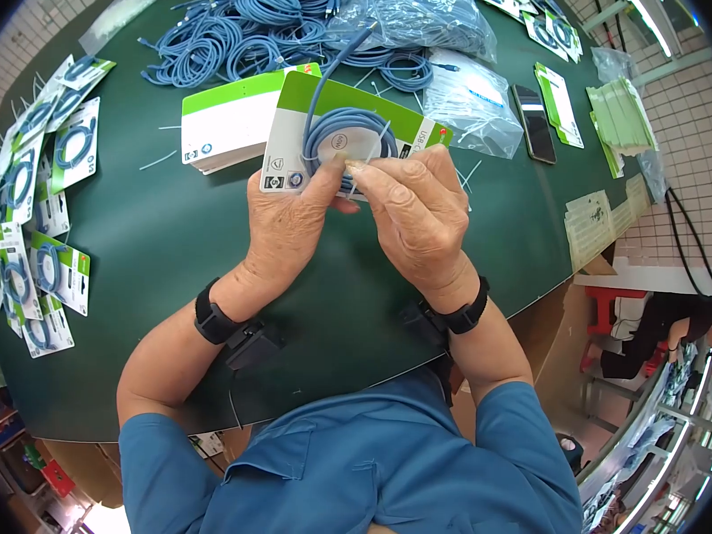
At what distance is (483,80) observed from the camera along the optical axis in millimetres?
326

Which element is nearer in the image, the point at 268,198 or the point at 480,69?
the point at 268,198

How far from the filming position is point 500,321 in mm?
292

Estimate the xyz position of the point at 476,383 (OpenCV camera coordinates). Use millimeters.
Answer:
(172, 166, 336)

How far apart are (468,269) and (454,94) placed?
0.940 feet

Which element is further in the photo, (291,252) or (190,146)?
(190,146)

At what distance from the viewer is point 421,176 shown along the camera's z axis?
7.21 inches

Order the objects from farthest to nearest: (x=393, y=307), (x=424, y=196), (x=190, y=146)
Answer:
(x=393, y=307)
(x=190, y=146)
(x=424, y=196)

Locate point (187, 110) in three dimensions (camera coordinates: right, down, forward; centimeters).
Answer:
(-20.7, -19.3, 24.8)

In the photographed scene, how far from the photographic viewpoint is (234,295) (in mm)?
219

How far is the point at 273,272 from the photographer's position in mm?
219

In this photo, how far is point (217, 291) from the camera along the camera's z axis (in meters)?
0.22

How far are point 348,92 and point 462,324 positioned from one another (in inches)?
9.97

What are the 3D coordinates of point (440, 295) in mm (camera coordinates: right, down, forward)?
(83, 28, 260)

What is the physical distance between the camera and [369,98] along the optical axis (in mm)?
198

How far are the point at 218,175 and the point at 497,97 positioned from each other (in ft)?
1.39

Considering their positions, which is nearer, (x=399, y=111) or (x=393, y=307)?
(x=399, y=111)

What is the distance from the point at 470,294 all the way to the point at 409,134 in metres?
0.17

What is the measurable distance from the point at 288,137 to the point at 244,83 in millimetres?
166

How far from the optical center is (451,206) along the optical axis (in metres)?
0.19

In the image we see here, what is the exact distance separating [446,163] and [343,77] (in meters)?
0.27

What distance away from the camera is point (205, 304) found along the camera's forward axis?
0.729 feet

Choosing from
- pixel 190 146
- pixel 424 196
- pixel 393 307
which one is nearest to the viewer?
pixel 424 196
